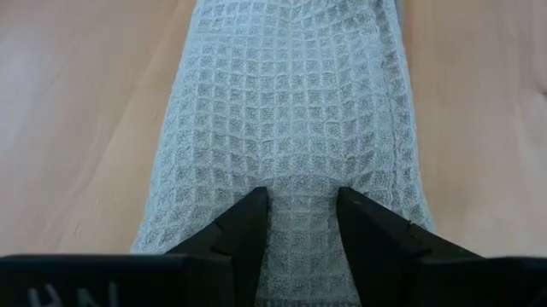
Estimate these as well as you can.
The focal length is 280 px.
Viewed through the wrist-mounted camera, the grey towel seen at (289, 116) is displaced vertically from the gripper's boresight by thirty-one millimetres up.
Compared with the fingertips, the grey towel seen at (289, 116) sits off to the side by four millimetres left.
The camera sees the grey towel seen at (289, 116) at a depth of one hundred seventeen millimetres.
